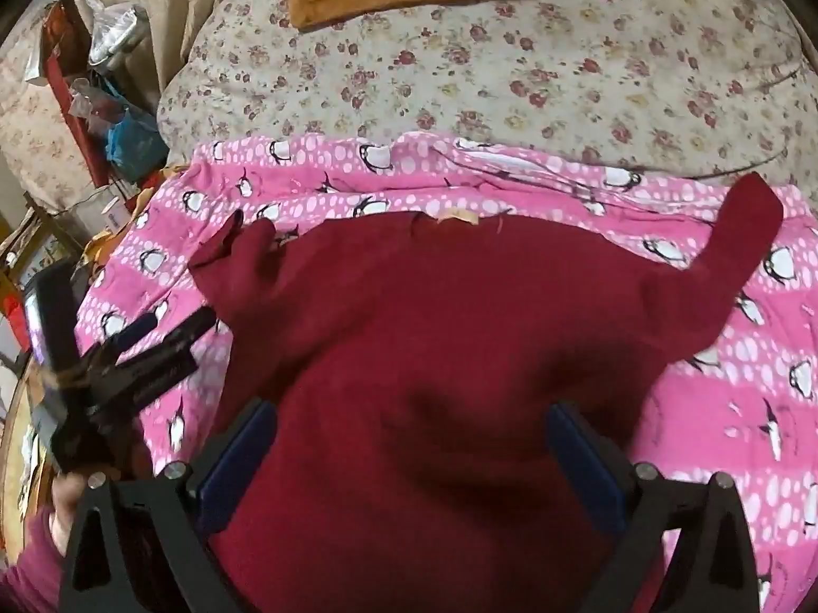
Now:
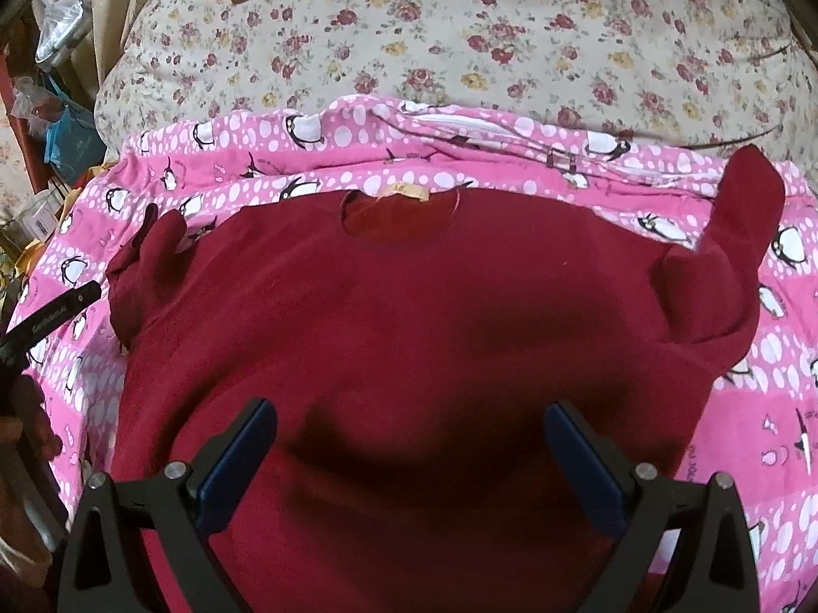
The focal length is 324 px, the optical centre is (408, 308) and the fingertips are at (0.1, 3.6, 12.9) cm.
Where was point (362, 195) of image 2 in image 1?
[426, 217]
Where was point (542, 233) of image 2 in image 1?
[562, 254]
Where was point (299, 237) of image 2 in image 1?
[374, 248]
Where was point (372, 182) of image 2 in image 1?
[432, 205]
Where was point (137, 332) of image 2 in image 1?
[237, 316]
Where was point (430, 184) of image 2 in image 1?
[479, 210]
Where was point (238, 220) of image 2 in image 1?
[322, 230]
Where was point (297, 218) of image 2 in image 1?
[372, 232]
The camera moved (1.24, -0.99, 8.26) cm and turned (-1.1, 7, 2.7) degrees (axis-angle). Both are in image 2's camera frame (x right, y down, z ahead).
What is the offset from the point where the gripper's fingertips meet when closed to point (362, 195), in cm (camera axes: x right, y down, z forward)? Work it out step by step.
Same point in image 1: (426, 217)
Lens distortion: too large to triangulate
Depth by eye: about 30.0 cm
Right of the camera: about -4.4 cm
Down from the camera: about -10.9 cm
Offset = (right, down, depth) - fingertips = (-4.4, -10.9, 30.0) - (0.1, 3.6, 12.9) = (-4.5, -14.5, 17.1) cm
Between the fingers? no
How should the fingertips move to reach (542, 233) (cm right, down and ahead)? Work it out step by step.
Same point in image 1: (562, 254)
Lens distortion: too large to triangulate
Depth by eye: about 21.6 cm
Right of the camera: about 9.7 cm
Down from the camera: about -5.4 cm
Offset = (right, down, depth) - fingertips = (9.7, -5.4, 21.6) - (0.1, 3.6, 12.9) = (9.6, -9.0, 8.7) cm
Between the fingers? no
